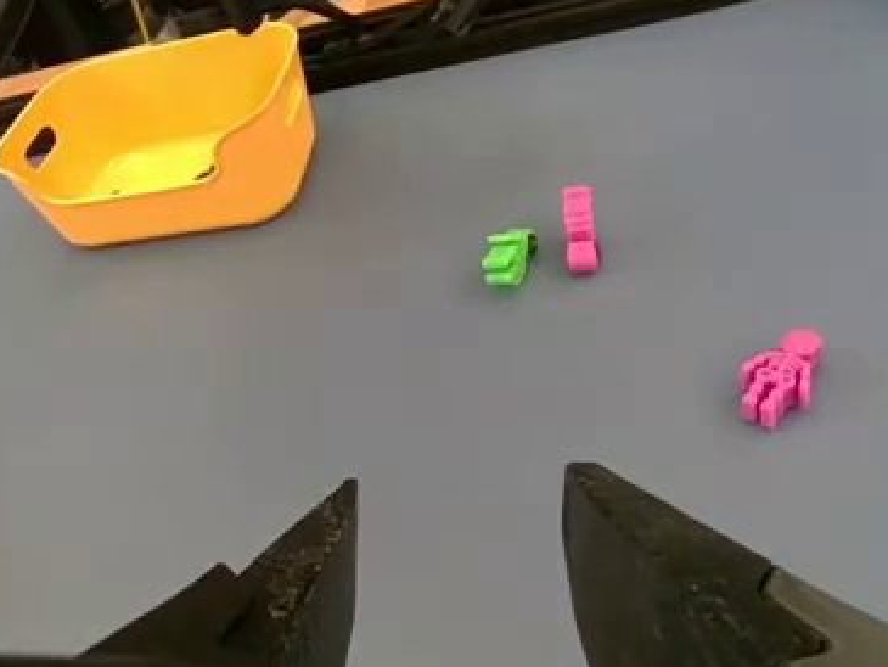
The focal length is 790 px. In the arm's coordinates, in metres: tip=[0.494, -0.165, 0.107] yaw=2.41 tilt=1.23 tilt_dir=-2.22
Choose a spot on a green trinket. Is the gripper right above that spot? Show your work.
Green trinket: pixel (507, 256)
Where the gripper would land: below the image
Offset right in the image ~ 0.024 m
Offset up in the image ~ 0.183 m
Image right, in the arm's axes = (cos(yaw), sin(yaw)) = (cos(2.41), sin(2.41)) = (-0.744, 0.668)
Image up, in the arm's axes = (-sin(yaw), cos(yaw)) = (-0.668, -0.744)
Move = offset right * image right + offset up * image up = 0.024 * (-0.744, 0.668) + 0.183 * (-0.668, -0.744) = (-0.140, -0.120) m
New position = tip + move = (0.494, -0.165) + (-0.140, -0.120) = (0.354, -0.285) m
Distance to move = sqrt((-0.140)**2 + (-0.120)**2) = 0.184 m
Lined up (within 0.02 m)? 0.184 >= 0.02, so no
